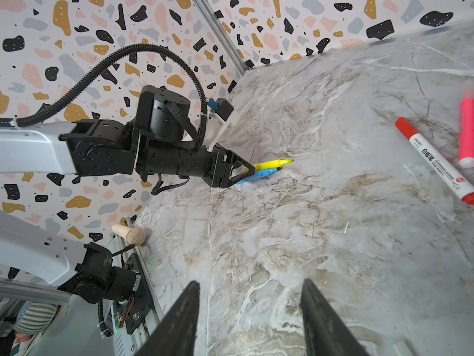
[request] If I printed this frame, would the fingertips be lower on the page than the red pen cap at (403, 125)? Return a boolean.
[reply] true
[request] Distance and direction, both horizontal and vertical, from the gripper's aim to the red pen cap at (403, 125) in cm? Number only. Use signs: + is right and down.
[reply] 22.9, -1.8
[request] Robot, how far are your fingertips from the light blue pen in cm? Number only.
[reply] 33.6
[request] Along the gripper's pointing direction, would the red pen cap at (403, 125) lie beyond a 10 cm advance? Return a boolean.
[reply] true
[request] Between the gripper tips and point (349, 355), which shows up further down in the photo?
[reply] point (349, 355)
